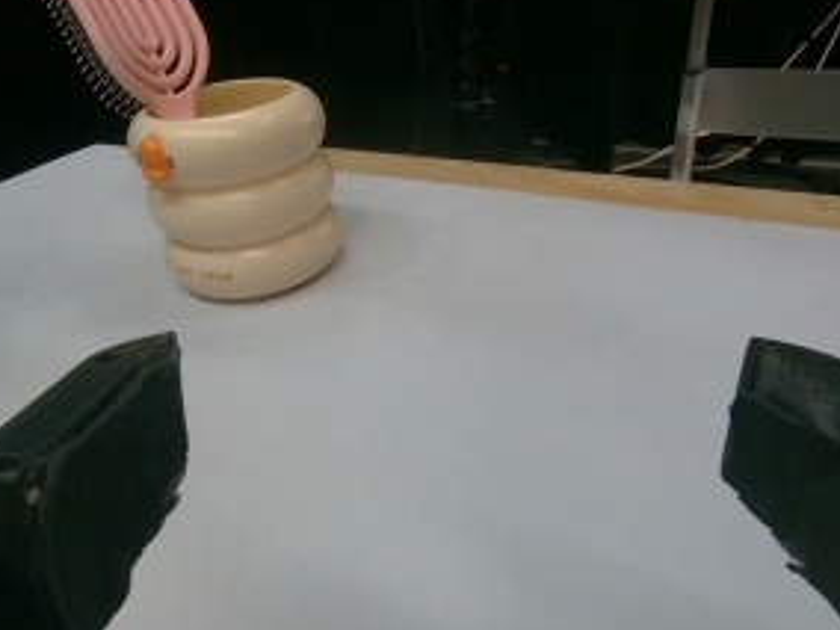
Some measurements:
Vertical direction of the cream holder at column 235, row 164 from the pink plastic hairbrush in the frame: down
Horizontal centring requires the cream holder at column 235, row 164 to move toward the right.
